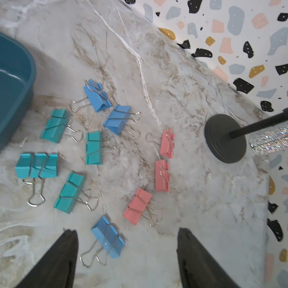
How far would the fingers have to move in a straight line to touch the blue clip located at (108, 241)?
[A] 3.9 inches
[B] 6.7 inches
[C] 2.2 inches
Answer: B
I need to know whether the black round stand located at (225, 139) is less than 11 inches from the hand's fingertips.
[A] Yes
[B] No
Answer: B
